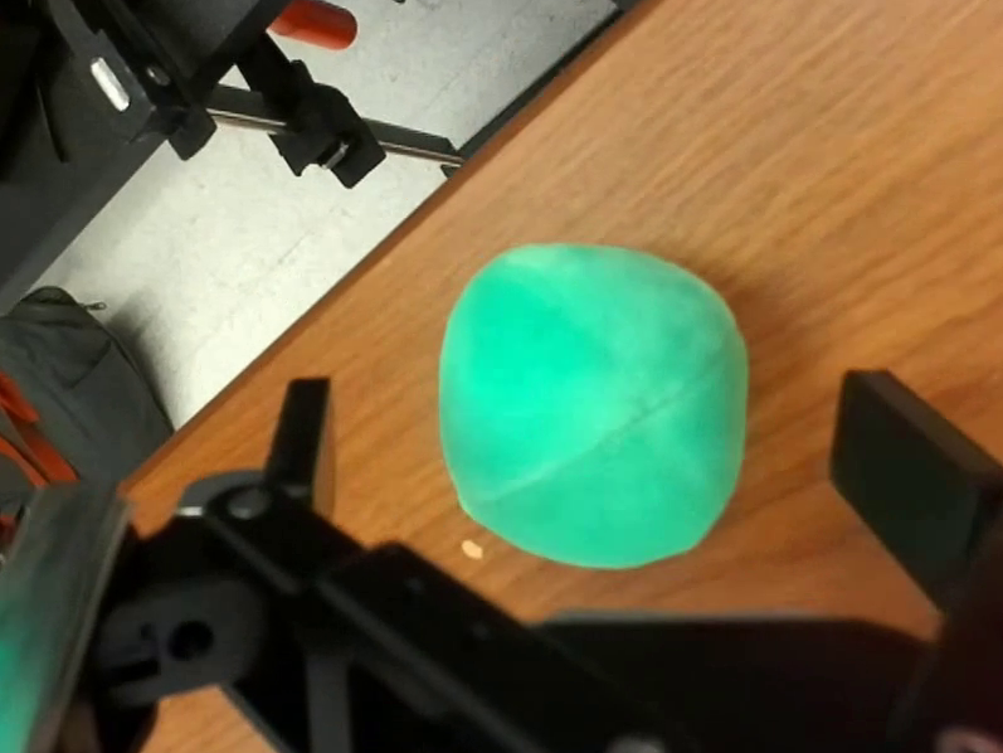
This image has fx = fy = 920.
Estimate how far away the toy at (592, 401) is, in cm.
18.2
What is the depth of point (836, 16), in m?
0.19
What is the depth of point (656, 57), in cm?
20.3
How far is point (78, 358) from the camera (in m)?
1.06
